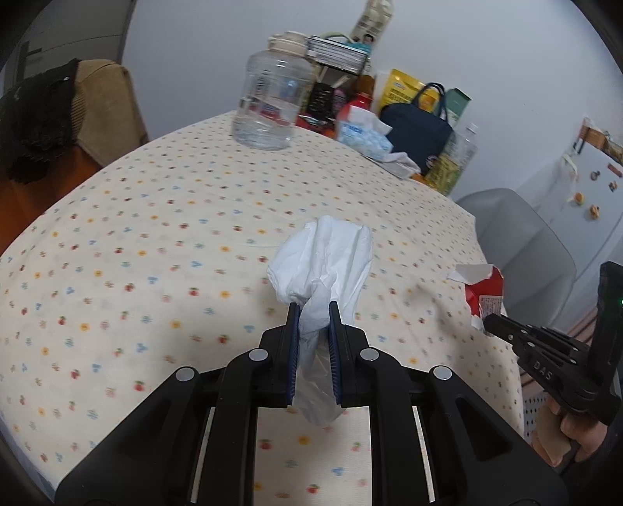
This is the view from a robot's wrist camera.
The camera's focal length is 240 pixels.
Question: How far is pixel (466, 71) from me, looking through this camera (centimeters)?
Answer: around 62.2 centimeters

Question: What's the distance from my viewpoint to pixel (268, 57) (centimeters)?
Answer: around 29.2 centimeters

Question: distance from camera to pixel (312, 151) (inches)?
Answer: around 18.2 inches

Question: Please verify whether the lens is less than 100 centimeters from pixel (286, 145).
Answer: yes

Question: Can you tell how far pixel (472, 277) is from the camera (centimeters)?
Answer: around 18.5 centimeters

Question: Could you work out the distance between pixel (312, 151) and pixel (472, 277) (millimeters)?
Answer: around 386 millimeters

